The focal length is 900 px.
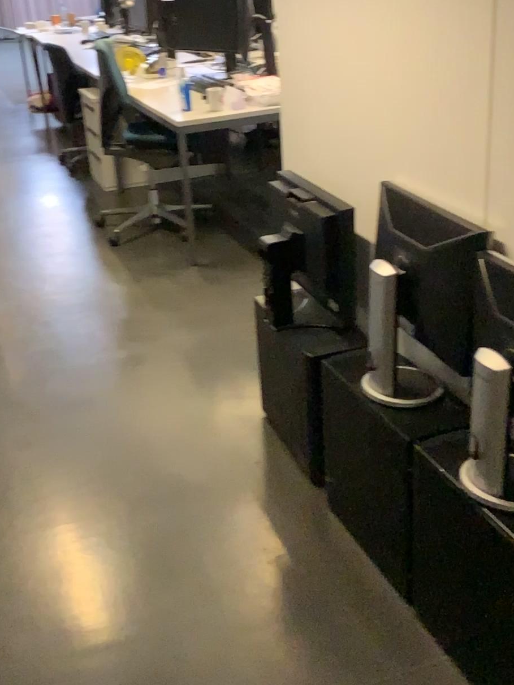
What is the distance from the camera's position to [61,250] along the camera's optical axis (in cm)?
478

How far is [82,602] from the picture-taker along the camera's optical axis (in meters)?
2.32

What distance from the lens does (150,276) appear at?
4.38 meters

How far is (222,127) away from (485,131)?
2570 millimetres

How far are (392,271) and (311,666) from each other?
0.91 meters

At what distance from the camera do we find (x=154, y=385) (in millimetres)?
3349

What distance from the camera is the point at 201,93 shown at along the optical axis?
14.9 feet

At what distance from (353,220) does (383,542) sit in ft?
2.89

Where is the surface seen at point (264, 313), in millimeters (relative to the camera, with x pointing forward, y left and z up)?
(2680, -23, 85)

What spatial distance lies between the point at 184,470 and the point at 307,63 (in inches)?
51.2

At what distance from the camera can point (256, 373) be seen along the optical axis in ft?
10.9

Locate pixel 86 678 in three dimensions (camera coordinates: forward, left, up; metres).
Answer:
(2.09, 0.38, -0.75)

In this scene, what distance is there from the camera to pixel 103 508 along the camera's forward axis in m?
2.67

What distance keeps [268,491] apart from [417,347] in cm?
75

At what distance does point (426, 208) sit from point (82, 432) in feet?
4.79

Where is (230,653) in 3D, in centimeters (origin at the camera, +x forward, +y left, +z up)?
(214, 6, -71)

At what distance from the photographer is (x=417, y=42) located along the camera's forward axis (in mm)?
2082

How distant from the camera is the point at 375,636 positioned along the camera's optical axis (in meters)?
2.15
